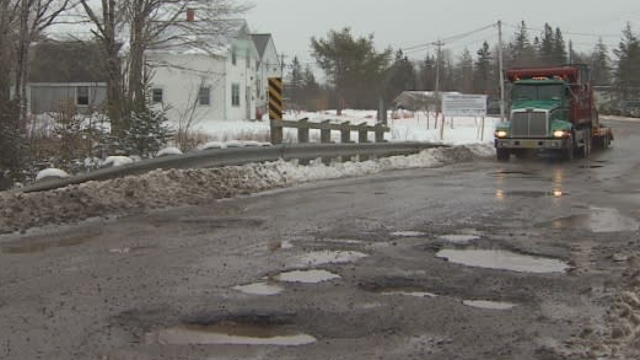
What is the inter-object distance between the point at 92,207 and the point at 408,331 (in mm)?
5854

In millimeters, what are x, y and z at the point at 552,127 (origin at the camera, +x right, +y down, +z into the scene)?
(7144, -1644, 23652)

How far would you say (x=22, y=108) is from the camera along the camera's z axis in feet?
45.8

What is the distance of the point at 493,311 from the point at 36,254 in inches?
165

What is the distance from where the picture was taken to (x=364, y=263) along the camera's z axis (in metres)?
6.78

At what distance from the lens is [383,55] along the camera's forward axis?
2813 inches

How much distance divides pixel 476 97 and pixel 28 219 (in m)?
29.3

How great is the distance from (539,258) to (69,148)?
10.4m

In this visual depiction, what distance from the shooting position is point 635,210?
10868 millimetres

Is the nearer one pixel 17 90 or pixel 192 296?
pixel 192 296

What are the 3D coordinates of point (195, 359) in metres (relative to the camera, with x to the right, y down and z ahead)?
(-0.69, 1.00, 4.16)

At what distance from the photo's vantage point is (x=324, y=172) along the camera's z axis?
16.2 metres

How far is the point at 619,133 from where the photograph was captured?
145 feet

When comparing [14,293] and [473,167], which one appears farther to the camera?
[473,167]

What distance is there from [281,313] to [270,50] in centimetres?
6672

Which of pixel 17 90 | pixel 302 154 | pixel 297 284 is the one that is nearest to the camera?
pixel 297 284

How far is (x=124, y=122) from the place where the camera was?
55.2 feet

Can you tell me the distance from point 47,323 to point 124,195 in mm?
5568

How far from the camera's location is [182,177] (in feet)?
38.9

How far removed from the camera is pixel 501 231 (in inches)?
346

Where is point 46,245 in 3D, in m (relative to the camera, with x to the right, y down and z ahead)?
(-2.78, 0.66, 7.43)

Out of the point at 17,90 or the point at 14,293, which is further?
the point at 17,90

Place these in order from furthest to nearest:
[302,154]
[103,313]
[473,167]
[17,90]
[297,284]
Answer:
1. [17,90]
2. [473,167]
3. [302,154]
4. [297,284]
5. [103,313]
